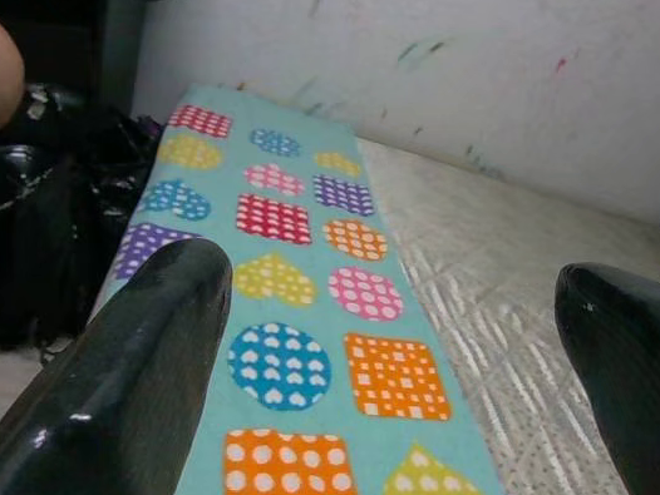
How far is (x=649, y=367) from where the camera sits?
0.231ft

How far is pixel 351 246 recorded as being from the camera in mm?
920

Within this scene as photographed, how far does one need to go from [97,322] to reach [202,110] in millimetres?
1194

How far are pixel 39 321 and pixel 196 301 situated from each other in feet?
3.410

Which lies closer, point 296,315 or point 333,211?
point 296,315

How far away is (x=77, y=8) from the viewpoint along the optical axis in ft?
3.011

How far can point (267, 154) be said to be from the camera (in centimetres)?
111.5

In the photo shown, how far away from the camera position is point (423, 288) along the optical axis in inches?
35.00

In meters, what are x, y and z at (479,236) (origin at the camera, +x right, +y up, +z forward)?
(0.351, 0.027, 1.172)

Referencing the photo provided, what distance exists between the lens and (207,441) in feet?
1.680

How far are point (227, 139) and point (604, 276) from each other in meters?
1.084

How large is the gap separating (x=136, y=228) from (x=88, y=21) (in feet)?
1.457

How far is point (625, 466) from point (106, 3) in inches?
41.93

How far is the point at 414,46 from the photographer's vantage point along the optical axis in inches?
54.52

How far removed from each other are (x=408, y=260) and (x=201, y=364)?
34.87 inches

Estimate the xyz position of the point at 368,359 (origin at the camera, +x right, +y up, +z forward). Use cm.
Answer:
(5.2, -15.0, 68.6)

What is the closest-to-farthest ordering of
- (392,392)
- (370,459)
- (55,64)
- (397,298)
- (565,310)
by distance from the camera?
(565,310) → (370,459) → (392,392) → (397,298) → (55,64)

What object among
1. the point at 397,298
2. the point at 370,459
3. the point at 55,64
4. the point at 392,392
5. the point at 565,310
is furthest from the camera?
the point at 55,64

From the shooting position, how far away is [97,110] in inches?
41.15

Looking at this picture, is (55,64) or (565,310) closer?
(565,310)

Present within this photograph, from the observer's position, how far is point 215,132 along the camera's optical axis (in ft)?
3.662

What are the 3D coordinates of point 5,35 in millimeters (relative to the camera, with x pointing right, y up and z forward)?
(-376, 247, 615)

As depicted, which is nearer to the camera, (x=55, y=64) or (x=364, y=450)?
(x=364, y=450)
